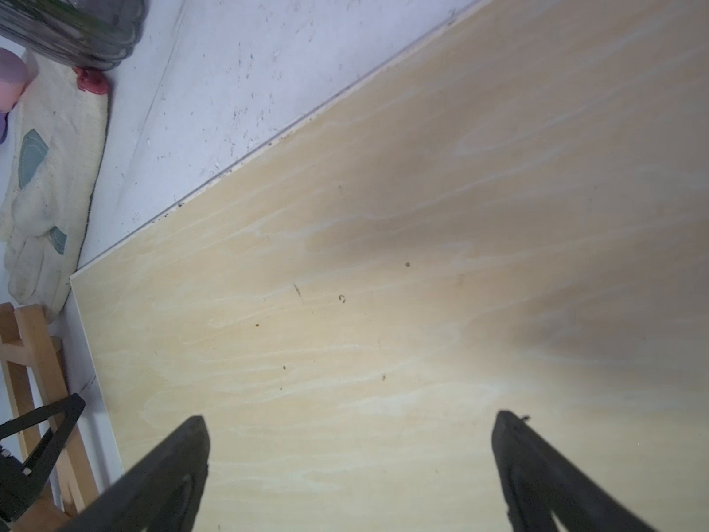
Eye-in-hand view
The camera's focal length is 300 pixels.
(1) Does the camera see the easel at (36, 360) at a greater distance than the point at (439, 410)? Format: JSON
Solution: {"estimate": true}
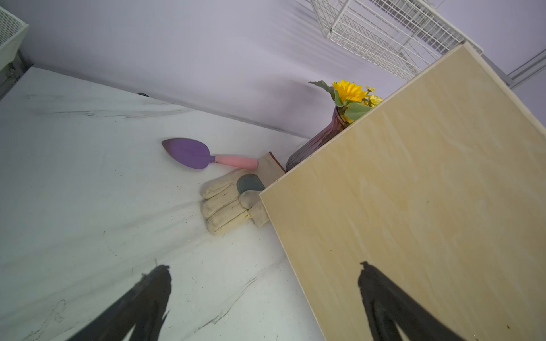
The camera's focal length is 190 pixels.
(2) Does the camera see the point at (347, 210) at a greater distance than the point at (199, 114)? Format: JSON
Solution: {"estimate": false}
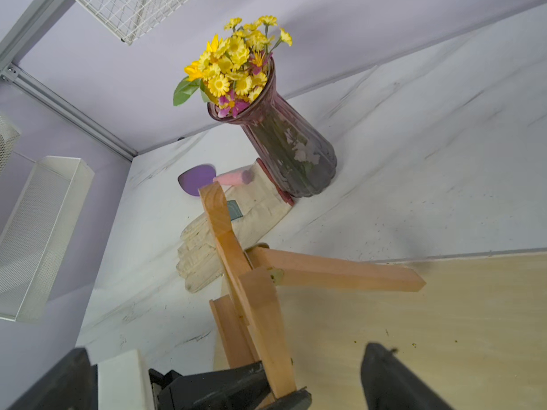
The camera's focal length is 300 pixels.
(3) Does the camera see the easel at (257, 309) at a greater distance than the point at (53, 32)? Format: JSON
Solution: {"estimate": false}
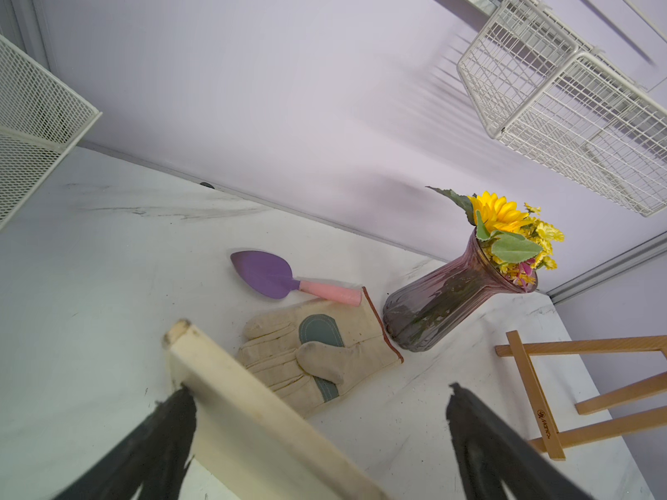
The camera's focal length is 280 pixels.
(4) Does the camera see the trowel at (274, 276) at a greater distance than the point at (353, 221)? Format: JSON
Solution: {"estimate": false}
